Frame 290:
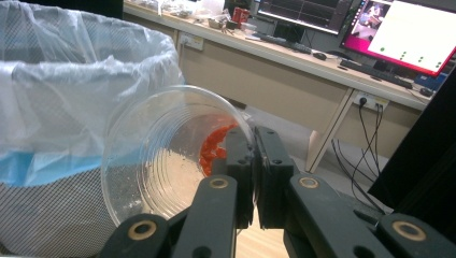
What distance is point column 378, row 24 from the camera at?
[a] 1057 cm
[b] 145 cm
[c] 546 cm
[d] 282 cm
b
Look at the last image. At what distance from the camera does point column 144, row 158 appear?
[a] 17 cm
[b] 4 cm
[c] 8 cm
a
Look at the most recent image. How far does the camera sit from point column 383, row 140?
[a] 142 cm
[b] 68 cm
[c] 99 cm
a
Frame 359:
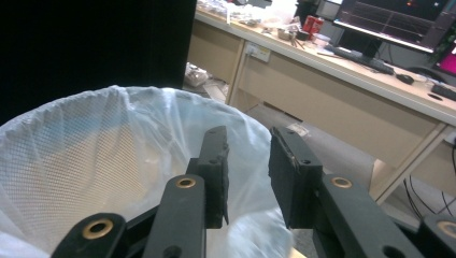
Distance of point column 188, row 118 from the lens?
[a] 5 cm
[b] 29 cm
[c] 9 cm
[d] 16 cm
b
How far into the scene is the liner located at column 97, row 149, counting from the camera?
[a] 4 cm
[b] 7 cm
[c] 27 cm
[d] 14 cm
c
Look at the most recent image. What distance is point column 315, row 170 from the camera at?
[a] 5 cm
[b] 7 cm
b
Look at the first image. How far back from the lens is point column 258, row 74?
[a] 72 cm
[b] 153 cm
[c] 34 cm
b
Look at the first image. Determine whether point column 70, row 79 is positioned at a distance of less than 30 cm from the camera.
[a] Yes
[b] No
a
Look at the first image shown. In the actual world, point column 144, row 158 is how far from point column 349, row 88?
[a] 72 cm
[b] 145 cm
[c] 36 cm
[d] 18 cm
b
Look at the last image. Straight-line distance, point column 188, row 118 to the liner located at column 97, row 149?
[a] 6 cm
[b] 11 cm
b
